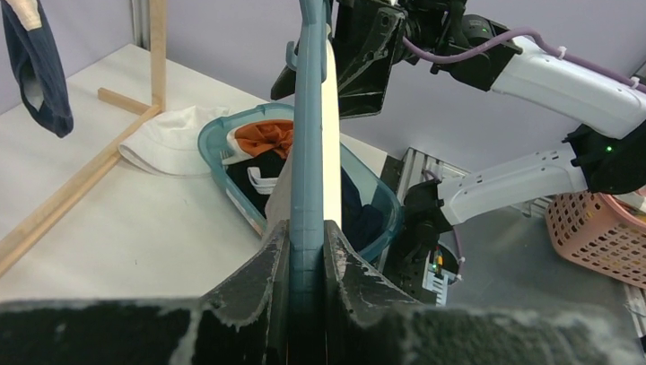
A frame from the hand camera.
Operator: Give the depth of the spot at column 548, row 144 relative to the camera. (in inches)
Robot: 33.8
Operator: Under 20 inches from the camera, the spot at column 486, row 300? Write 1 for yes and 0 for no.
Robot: 0
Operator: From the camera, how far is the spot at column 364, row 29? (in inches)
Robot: 14.6
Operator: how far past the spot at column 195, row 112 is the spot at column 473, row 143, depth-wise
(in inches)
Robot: 5.7
